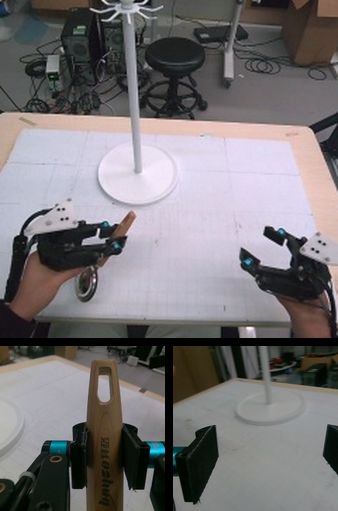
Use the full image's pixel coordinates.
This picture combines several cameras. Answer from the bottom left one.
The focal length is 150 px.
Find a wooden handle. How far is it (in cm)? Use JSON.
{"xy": [104, 431], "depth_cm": 7.7}
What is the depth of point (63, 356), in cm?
240.3
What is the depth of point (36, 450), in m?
0.253
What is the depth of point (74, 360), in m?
2.517
